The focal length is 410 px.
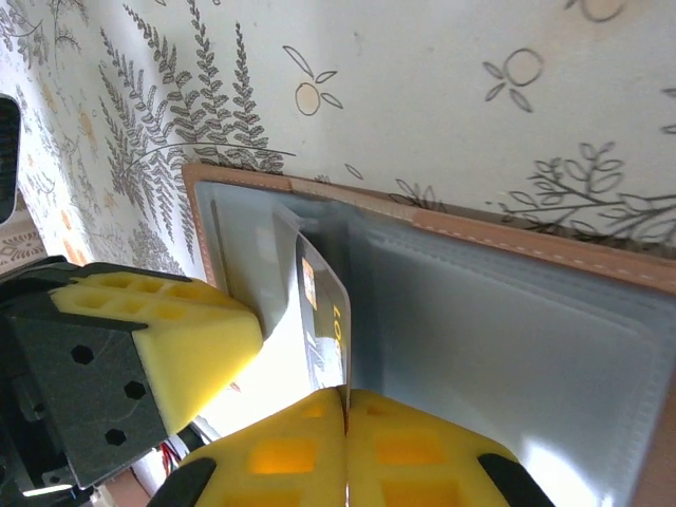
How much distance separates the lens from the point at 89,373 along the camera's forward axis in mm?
116

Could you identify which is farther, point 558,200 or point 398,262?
point 398,262

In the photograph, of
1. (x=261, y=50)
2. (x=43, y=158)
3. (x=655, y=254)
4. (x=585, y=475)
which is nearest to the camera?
(x=655, y=254)

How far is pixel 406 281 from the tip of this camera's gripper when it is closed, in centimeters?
3.3

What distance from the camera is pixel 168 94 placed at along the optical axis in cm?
14.8

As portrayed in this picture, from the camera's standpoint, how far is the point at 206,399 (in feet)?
0.428

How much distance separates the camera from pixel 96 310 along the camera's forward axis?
0.124 metres

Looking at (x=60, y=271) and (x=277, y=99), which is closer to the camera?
(x=277, y=99)

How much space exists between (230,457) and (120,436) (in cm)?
8.1

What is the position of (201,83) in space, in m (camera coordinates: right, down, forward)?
(-0.045, -0.054, 0.131)

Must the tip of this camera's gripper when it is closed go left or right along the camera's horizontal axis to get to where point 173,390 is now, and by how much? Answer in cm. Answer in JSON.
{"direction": "left", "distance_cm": 5.1}

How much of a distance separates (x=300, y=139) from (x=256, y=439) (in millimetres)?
73

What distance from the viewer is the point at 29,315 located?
11.2 cm

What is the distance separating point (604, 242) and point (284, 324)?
0.103 m

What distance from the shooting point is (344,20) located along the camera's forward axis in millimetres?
85

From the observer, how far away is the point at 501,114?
71 millimetres

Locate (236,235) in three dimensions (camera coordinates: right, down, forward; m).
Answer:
(-0.037, -0.006, 0.146)

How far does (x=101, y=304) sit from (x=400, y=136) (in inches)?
4.19

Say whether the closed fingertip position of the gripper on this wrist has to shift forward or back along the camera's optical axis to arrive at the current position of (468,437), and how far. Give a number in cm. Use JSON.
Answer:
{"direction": "back", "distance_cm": 2.6}

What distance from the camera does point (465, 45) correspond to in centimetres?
7.0

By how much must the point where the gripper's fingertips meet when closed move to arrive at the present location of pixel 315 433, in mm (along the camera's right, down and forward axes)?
(-6, -4, -22)

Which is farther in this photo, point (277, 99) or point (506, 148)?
point (277, 99)

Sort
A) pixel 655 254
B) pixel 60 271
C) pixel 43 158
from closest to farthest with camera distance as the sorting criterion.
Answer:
pixel 655 254
pixel 60 271
pixel 43 158

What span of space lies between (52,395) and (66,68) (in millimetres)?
178

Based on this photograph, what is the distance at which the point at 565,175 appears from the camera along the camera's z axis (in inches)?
2.64

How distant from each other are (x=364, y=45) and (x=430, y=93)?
0.018m

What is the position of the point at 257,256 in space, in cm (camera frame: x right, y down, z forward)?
(-2.9, 0.1, 14.1)
